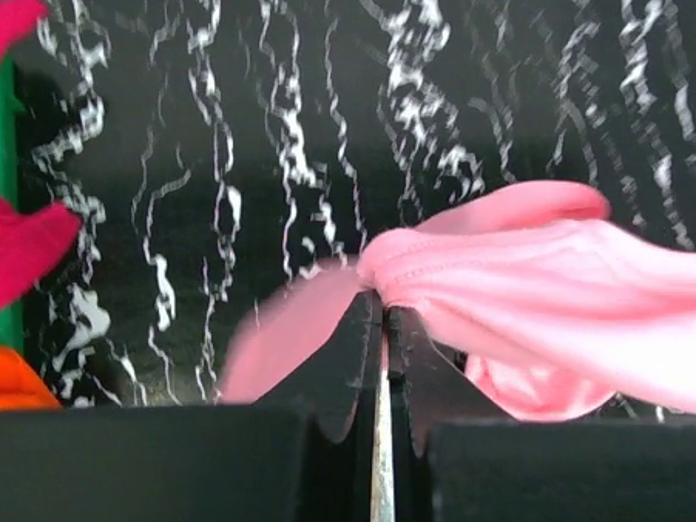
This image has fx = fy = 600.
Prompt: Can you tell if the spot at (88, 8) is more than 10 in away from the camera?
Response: Yes.

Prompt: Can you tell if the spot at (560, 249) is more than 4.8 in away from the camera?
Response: Yes.

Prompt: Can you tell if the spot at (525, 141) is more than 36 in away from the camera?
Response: No.

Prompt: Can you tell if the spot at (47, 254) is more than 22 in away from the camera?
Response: No.

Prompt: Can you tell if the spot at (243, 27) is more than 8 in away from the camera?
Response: Yes.

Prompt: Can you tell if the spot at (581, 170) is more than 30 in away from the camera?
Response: No.

